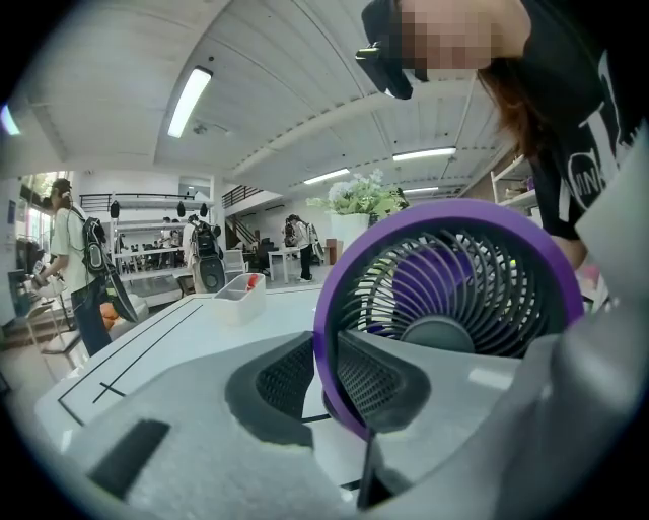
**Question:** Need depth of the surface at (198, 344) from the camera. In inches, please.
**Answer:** 8.8 in.

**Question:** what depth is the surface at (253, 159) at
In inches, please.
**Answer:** 108.5 in.

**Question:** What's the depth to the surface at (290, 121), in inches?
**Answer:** 76.0 in.

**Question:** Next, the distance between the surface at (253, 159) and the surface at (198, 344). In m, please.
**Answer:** 3.604 m.

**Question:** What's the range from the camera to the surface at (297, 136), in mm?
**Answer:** 2160 mm.

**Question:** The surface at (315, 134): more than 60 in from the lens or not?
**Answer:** Yes.

